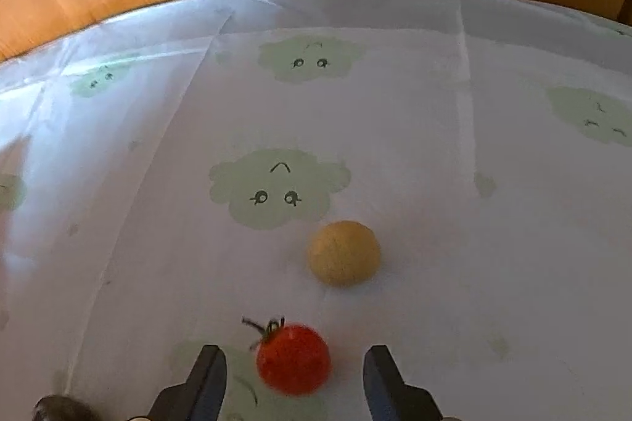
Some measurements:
1. Check whether the width of the small yellow fruit at pixel <344, 253> is under 7 centimeters.
(a) No (b) Yes
(b)
2. Check whether the width of the tomato at pixel <293, 355> is under 5.7 centimeters.
(a) Yes (b) No
(a)
3. If I drew a straight line from the small yellow fruit at pixel <344, 253> to the tomato at pixel <293, 355>, how long would it be?
(a) 2.4 centimeters (b) 1.4 centimeters (c) 4.0 centimeters (d) 6.7 centimeters
(c)
4. What's the depth of the tomato at pixel <293, 355> in this frame?
(a) 7.3 centimeters (b) 12.3 centimeters (c) 20.8 centimeters
(b)
